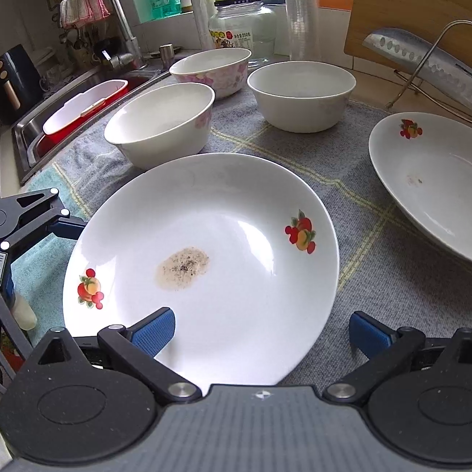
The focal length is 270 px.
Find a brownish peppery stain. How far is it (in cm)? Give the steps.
Location: (183, 268)
Opposite edges: (159, 286), (204, 252)
Apparent span = √((204 - 159)² + (286 - 252)²) = 56 px
True span ≈ 3.8 cm
Depth = focal length · true span / apparent span = 270 · 3.8 / 56 = 18.3 cm
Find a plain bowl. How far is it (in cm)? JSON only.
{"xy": [303, 92], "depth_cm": 27.2}
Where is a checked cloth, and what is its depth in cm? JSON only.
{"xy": [377, 275], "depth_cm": 16.5}
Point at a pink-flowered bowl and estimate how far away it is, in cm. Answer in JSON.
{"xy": [211, 74], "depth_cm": 26.4}
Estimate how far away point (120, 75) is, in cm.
50.6
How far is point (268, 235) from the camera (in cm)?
18.2
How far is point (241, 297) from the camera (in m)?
0.161
